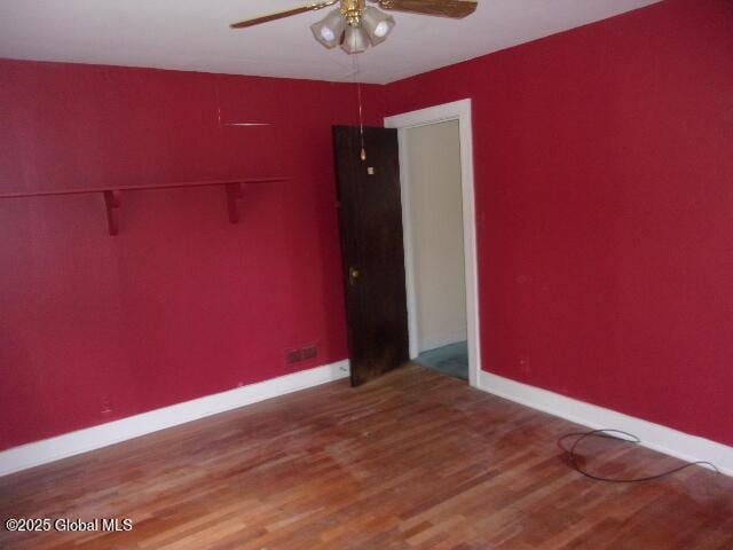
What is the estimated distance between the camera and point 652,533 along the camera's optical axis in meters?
2.29

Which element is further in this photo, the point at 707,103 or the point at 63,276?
the point at 63,276

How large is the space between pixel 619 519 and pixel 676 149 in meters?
1.79

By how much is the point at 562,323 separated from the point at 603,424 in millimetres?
637

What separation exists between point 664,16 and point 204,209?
289cm

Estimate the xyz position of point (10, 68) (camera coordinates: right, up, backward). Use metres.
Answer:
(-1.98, 1.15, -3.01)

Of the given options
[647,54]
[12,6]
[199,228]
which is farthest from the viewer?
[199,228]

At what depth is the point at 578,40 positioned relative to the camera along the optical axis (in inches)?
120

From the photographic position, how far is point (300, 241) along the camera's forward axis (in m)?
4.13

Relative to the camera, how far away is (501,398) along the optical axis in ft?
12.5

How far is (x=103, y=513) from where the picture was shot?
8.88 ft

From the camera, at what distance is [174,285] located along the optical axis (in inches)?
142

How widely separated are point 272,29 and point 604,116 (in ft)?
6.08

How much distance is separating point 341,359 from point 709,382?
2570mm

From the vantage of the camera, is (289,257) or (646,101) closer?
(646,101)

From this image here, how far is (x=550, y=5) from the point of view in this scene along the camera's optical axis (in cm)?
263

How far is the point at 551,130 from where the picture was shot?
328cm

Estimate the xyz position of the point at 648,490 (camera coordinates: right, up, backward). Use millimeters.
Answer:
(1360, -1040, -2598)

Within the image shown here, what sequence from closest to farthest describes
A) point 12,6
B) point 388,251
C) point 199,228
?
point 12,6, point 199,228, point 388,251

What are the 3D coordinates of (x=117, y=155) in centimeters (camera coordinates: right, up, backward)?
(-155, 74, -335)

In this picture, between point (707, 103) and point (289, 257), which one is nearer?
point (707, 103)

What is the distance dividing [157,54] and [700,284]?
10.4 ft

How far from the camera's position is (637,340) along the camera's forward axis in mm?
2998
